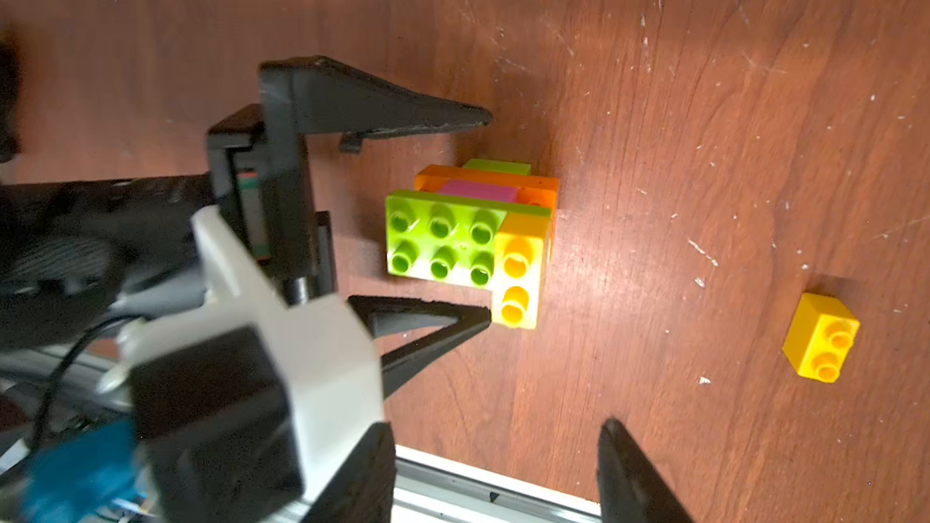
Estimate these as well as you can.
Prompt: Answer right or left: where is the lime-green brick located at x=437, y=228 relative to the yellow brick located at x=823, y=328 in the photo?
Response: left

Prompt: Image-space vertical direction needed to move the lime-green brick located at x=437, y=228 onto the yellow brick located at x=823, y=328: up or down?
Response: down

